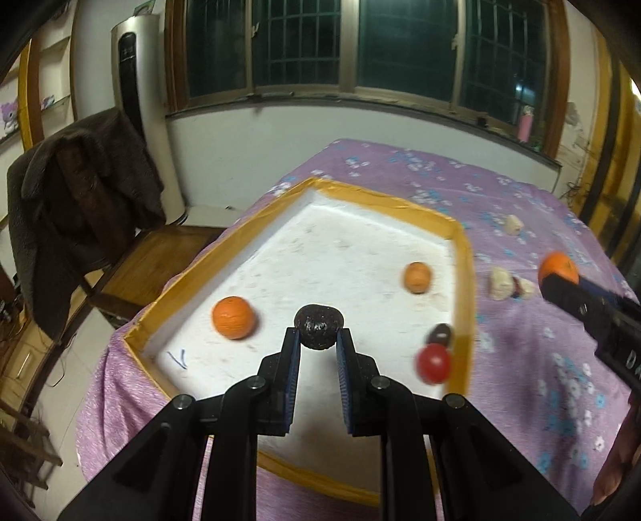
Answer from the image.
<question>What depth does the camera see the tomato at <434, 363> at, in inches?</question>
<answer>6.1</answer>
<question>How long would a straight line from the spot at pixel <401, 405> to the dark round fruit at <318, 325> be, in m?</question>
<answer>0.064</answer>
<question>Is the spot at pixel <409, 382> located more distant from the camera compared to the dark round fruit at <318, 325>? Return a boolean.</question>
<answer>true</answer>
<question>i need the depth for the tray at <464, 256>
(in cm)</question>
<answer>23.7</answer>
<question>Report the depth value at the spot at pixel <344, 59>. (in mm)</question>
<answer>1002</answer>
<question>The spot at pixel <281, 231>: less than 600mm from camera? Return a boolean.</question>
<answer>true</answer>
